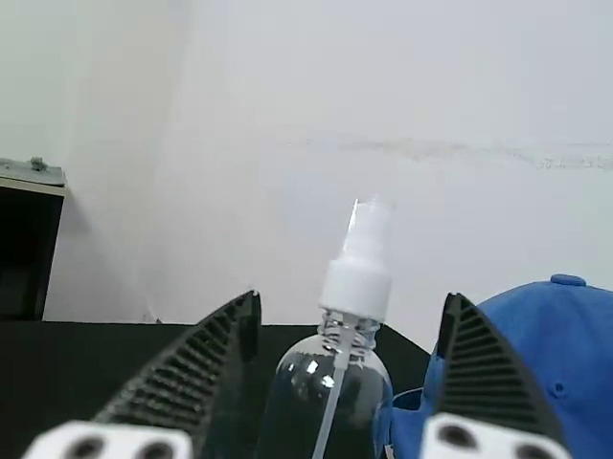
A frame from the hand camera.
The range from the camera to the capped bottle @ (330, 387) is 133 mm.
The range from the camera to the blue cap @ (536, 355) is 193 mm.
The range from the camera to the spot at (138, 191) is 1362 mm.
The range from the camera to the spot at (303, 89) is 802 mm.
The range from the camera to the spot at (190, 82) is 1201 mm.
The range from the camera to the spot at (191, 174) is 1115 mm.
